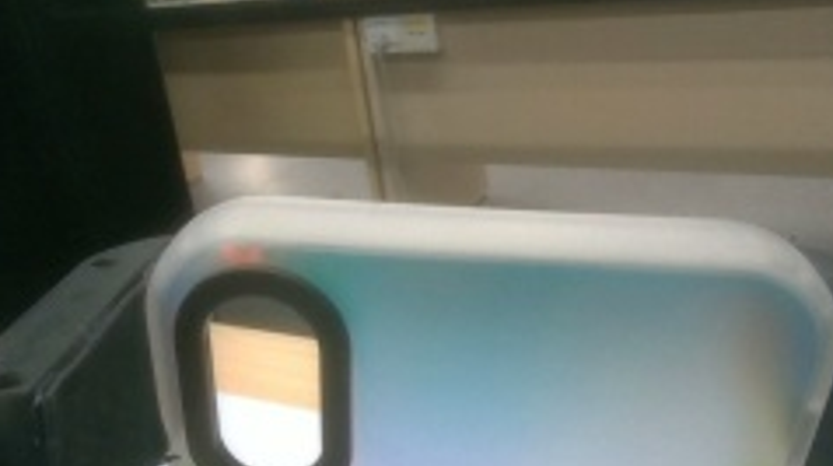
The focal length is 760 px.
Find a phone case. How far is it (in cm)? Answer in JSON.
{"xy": [579, 362], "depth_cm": 7.7}
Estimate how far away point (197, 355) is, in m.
0.080
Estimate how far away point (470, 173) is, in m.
2.257
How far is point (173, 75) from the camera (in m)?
1.972
